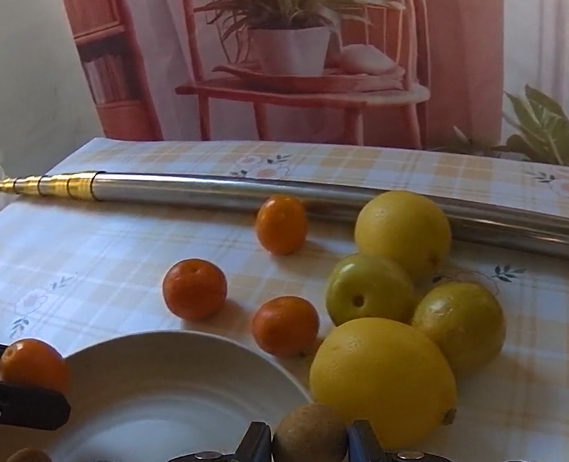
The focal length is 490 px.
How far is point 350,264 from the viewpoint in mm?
256

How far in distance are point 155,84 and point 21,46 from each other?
0.53m

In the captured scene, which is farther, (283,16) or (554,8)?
(283,16)

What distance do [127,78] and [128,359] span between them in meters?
0.85

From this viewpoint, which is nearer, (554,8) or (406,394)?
(406,394)

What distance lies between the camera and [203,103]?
923mm

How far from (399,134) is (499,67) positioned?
7.98 inches

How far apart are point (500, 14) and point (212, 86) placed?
0.52m

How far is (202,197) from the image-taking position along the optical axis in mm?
404

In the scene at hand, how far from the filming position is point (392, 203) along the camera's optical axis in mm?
287

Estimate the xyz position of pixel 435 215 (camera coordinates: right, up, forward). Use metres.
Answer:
(0.088, 0.011, 0.281)

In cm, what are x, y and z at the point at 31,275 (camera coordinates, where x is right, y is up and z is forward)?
(-22.1, -3.1, 38.9)

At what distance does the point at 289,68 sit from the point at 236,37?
11.1 cm

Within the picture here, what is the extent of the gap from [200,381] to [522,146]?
2.051ft

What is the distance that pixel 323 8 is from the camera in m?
0.70

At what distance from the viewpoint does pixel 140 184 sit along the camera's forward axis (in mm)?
436

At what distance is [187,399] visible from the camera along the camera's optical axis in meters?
0.24

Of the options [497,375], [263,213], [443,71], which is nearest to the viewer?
[497,375]

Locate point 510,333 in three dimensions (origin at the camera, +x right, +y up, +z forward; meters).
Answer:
(0.127, -0.054, 0.252)

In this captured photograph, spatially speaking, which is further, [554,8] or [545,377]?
[554,8]

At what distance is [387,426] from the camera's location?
0.19 metres

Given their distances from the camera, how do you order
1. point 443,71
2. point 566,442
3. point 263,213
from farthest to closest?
1. point 443,71
2. point 263,213
3. point 566,442

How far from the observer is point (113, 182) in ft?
1.48
